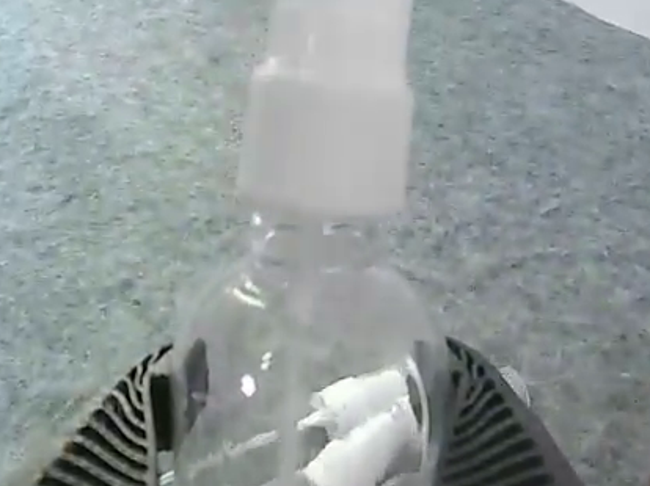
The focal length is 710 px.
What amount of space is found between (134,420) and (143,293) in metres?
0.189

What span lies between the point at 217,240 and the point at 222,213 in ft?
0.051

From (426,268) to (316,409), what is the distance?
190 millimetres

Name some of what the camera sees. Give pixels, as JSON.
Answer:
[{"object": "clear bottle", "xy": [294, 306]}]

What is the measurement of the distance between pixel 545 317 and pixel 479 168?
8.3 cm

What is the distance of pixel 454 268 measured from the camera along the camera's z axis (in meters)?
0.295

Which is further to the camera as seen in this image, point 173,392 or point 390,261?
point 390,261

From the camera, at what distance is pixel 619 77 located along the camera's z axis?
368 mm

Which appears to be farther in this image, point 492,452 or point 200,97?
point 200,97

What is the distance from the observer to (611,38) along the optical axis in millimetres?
389

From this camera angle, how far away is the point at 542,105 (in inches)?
14.02

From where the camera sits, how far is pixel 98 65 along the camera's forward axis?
0.382m

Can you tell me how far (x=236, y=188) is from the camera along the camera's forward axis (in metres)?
0.323

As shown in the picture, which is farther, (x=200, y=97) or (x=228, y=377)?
(x=200, y=97)

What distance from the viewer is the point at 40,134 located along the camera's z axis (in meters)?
0.349

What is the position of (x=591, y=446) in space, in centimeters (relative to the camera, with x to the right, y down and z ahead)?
(9.1, 7.0, 24.5)

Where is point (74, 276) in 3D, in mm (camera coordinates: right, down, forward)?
(-102, 14, 293)

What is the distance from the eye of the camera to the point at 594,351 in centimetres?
26.9
